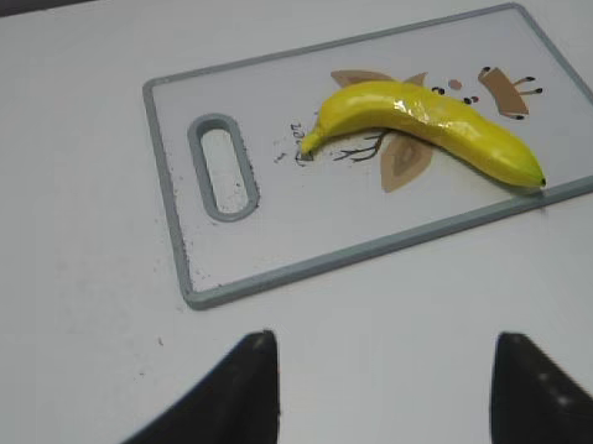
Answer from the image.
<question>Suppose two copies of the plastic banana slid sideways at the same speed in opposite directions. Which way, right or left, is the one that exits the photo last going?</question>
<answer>left</answer>
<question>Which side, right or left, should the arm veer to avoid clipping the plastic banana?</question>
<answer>left</answer>
